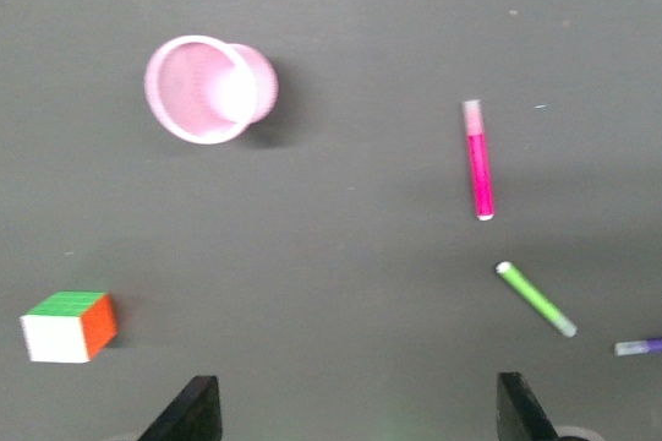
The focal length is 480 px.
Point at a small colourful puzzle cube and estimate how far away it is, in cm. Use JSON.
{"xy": [69, 326], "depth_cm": 52.5}
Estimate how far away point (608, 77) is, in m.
0.491
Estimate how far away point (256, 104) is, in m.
0.427
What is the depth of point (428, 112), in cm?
50.3
